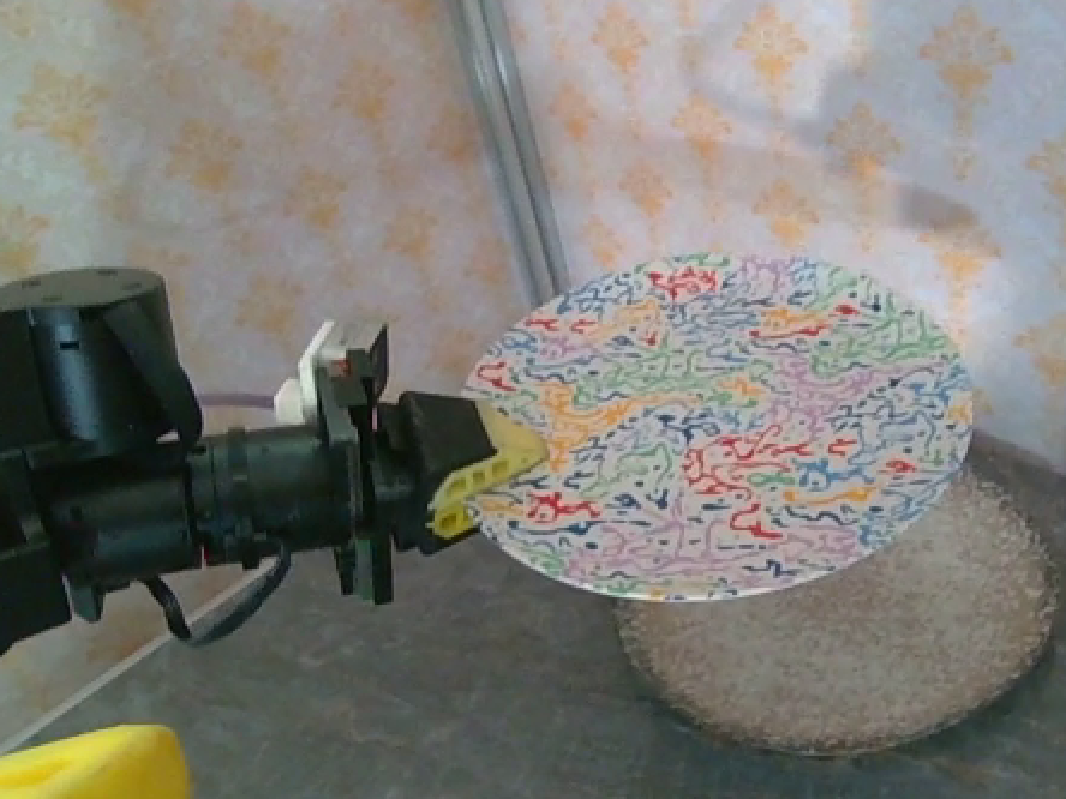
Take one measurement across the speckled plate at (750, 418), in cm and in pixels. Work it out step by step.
True size ~ 20.9 cm
Opposite edges: (529, 427), (971, 427)
Size in pixels = 971 - 529 = 442 px
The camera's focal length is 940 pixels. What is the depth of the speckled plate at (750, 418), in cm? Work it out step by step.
Distance = focal length * true size / size in pixels = 940 * 20.9 / 442 = 44.4 cm
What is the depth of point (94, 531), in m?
0.36
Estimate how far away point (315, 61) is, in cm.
71.2
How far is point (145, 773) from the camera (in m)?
0.09
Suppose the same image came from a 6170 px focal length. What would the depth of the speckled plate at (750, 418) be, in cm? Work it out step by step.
Distance = focal length * true size / size in pixels = 6170 * 20.9 / 442 = 291.7 cm
